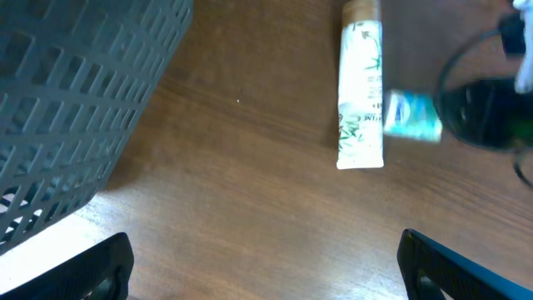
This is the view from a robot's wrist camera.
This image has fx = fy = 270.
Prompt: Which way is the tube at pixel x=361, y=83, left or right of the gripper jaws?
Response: right

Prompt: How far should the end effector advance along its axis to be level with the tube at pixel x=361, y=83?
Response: approximately 26.7 centimetres

